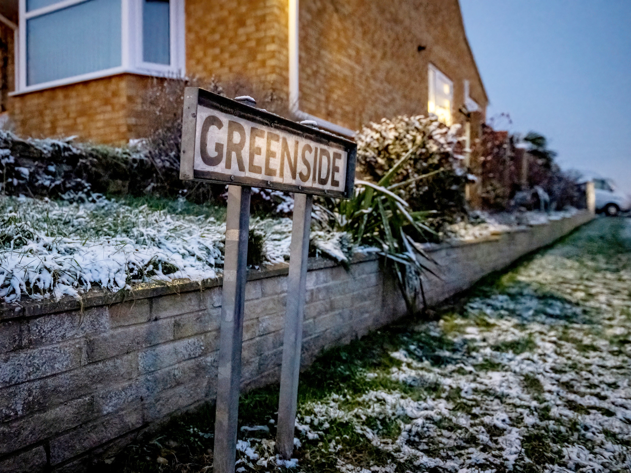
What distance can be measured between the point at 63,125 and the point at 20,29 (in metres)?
1.96

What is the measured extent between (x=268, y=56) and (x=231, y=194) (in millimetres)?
5549

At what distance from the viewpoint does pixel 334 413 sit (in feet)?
8.60

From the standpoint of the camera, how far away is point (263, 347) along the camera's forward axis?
110 inches

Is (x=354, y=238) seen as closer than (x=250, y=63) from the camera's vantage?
Yes

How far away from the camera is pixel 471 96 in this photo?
621 inches

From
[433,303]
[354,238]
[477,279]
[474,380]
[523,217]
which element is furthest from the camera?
[523,217]

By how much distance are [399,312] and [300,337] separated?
253 cm

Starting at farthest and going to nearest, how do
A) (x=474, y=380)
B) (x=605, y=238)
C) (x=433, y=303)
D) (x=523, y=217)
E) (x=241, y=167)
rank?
(x=605, y=238) > (x=523, y=217) > (x=433, y=303) > (x=474, y=380) > (x=241, y=167)

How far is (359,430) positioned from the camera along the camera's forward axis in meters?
2.48

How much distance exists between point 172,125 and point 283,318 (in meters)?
2.95

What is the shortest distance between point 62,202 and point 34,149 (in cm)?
68

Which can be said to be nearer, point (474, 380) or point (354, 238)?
point (474, 380)

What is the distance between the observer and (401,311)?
452cm

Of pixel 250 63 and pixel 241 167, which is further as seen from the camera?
pixel 250 63

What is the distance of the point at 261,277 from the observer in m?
2.72

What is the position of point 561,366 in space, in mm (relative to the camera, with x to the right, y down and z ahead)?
(1857, 981, 3484)

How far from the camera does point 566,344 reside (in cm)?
395

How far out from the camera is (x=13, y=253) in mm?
2028

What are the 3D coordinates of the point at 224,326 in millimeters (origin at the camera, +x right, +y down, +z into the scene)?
(-328, 325, 1672)

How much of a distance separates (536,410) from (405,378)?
81 centimetres

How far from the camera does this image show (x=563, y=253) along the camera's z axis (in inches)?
355

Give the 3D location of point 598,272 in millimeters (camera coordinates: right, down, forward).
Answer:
(4404, 563, 7185)
